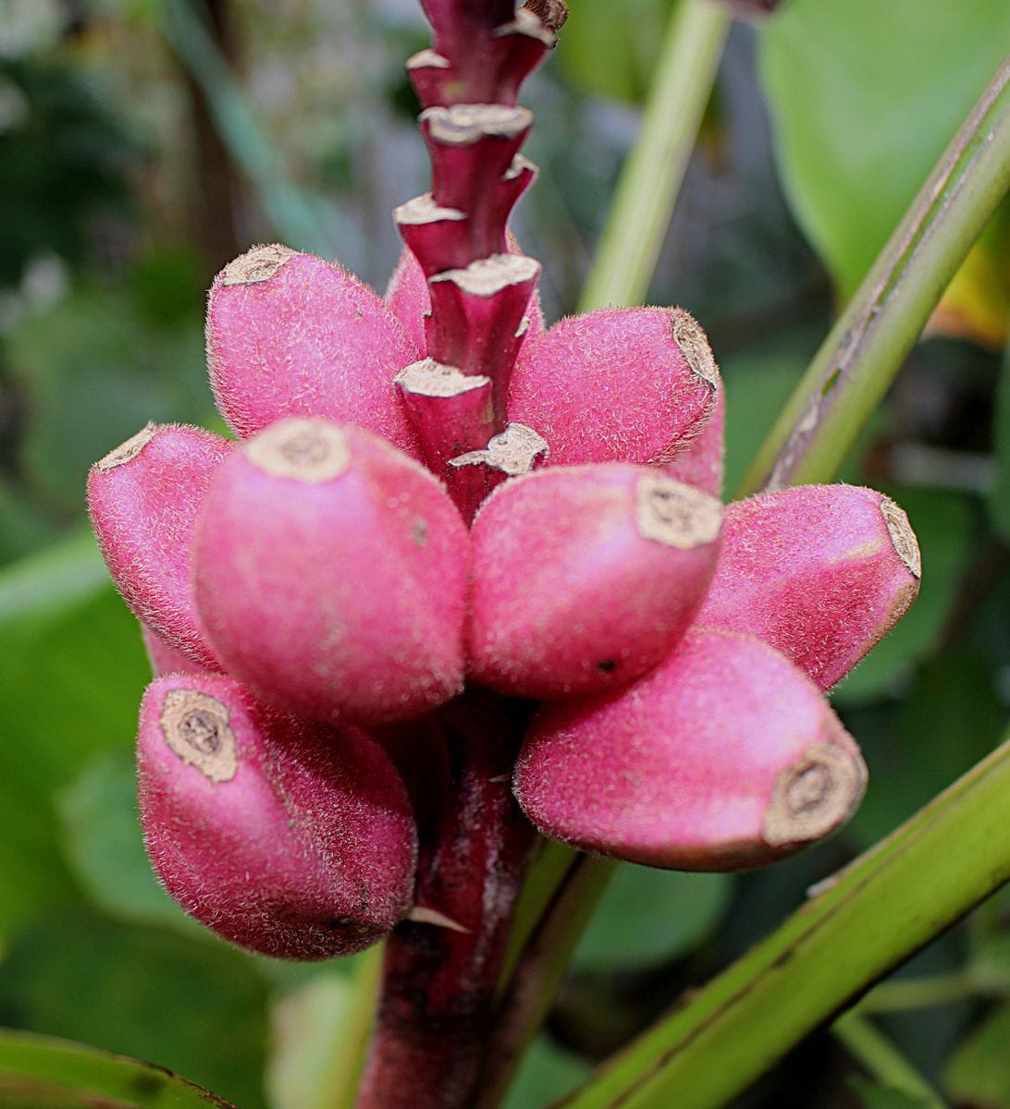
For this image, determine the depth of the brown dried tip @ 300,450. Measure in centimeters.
Roughly 25.0 cm
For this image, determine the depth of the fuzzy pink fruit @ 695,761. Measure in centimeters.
Roughly 26.0 cm
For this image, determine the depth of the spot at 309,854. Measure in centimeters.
Roughly 27.7 cm
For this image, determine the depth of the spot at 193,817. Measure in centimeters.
Roughly 27.1 cm
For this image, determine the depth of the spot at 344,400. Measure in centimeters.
Roughly 28.9 cm
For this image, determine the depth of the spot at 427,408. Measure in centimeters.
Roughly 27.8 cm
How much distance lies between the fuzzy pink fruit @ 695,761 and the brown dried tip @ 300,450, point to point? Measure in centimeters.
Roughly 7.5 cm
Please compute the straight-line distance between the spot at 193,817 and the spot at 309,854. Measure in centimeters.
Roughly 2.0 cm
